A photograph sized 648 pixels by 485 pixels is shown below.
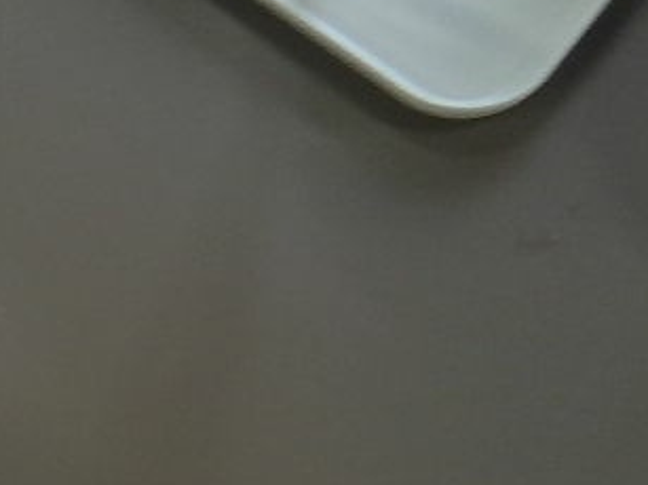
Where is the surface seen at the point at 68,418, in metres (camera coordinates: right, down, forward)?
(-0.080, 0.055, 0.301)

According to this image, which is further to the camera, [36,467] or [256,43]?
[256,43]

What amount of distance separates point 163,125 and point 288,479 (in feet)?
0.42

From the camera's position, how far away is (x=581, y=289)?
1.091ft

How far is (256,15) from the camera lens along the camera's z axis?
361mm

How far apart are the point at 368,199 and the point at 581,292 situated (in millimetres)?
75

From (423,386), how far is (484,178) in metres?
0.08

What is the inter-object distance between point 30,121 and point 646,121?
211 millimetres

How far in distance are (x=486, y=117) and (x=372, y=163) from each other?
0.04m

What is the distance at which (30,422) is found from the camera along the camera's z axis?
29.9 cm

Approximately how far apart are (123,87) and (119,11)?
0.03 meters

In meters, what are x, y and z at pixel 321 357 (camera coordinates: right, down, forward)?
(-0.001, 0.037, 0.315)

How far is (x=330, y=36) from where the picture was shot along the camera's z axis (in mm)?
356

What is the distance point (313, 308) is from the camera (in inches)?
12.63

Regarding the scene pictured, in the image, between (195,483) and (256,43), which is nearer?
(195,483)

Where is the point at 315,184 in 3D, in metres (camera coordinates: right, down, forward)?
(-0.003, -0.019, 0.337)

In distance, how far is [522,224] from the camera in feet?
1.11

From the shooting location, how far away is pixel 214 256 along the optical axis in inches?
12.78

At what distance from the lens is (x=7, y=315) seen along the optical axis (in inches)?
12.21

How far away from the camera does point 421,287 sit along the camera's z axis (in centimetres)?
32.6

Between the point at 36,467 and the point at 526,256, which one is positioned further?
the point at 526,256
